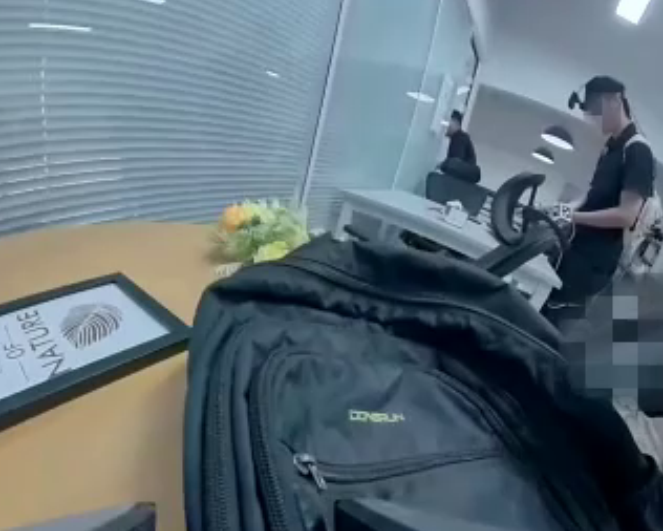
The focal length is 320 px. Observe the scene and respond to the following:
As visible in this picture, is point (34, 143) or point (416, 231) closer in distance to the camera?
point (34, 143)

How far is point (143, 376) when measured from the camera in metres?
0.196

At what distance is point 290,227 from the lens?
0.440 metres

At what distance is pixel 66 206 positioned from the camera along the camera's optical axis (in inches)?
20.21

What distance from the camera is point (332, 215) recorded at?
161.6 centimetres

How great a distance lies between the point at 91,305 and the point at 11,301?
87 mm

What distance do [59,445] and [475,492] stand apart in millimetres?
261

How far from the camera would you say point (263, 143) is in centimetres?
100.8

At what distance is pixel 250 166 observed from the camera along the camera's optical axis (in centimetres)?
99.4

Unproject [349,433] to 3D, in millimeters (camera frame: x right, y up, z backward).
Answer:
(14, -96, -170)

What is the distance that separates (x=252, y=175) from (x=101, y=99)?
21.02 inches

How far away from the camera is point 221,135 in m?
0.845

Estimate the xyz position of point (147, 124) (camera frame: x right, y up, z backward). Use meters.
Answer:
(-0.383, 0.339, -0.635)

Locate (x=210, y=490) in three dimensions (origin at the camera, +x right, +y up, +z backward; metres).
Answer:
(-0.036, -0.072, -0.079)

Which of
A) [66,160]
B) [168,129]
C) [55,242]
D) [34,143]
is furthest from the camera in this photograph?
[168,129]

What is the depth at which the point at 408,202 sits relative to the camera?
1790 millimetres

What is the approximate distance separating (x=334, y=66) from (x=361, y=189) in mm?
685

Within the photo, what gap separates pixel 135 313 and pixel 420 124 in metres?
2.415

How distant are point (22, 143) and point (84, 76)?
0.177 meters

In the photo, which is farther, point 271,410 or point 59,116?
point 59,116

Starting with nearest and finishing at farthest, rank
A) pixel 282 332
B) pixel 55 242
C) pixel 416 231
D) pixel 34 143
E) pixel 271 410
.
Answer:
pixel 271 410 → pixel 282 332 → pixel 55 242 → pixel 34 143 → pixel 416 231

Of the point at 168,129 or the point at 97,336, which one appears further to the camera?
the point at 168,129

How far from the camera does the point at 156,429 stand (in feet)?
0.518
